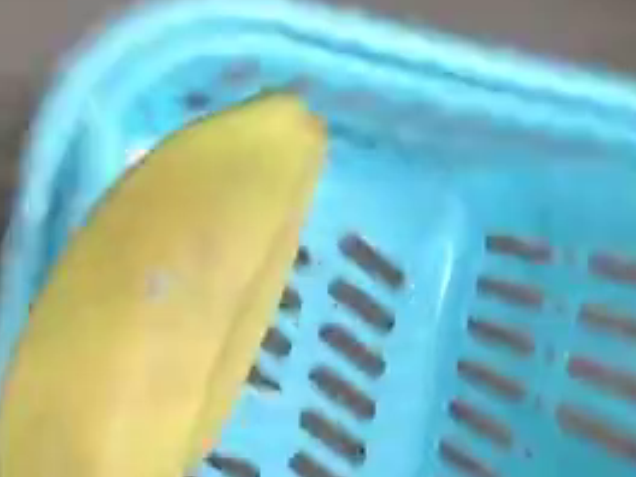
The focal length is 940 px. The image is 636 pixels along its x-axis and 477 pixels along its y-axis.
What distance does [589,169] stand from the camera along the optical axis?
0.963 feet

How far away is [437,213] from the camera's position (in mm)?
391

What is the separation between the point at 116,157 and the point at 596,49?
0.833 ft

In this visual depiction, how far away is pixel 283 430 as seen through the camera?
38.4cm

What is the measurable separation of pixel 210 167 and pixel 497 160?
0.19 meters

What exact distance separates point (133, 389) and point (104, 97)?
97 mm

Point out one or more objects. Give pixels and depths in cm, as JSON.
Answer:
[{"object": "yellow banana", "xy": [155, 307], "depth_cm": 13.7}]

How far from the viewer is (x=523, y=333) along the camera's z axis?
13.78 inches

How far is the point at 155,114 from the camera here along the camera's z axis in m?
0.26

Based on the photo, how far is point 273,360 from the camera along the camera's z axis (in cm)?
38.1

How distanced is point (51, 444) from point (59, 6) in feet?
0.83

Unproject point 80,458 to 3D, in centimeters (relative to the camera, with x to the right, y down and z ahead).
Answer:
(-3.3, 3.1, 12.7)

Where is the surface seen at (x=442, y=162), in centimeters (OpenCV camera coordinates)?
(4.5, -2.9, 35.9)

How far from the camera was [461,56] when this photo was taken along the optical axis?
22.9cm

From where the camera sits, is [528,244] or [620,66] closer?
[528,244]

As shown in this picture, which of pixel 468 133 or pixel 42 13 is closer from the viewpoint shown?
pixel 468 133

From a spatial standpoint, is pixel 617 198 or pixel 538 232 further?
pixel 538 232

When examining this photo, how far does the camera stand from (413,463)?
395 millimetres
